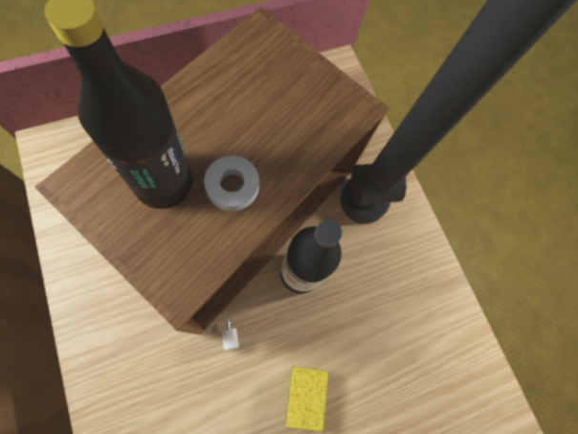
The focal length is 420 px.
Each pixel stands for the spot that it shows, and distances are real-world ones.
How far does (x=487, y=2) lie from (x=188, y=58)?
58.4 cm

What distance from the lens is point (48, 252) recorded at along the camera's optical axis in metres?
0.750

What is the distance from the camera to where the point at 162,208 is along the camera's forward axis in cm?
53.4

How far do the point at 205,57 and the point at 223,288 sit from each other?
1.268 feet

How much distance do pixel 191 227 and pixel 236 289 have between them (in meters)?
0.247

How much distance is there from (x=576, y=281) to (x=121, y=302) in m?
1.504

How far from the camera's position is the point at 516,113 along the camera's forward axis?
1669mm

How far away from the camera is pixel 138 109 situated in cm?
34.3

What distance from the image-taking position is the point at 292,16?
2.550 ft

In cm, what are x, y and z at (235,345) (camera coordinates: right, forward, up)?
(-8.8, 70.3, -20.9)

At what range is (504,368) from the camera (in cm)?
76.2

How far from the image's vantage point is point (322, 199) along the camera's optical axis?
31.93 inches

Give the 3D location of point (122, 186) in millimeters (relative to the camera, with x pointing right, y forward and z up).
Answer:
(-215, 540, 40)

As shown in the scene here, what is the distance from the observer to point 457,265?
807 mm

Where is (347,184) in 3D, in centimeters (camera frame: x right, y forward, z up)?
(11.1, 79.8, 6.3)

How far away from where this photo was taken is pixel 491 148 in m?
1.614

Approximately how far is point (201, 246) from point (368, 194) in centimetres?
30.7
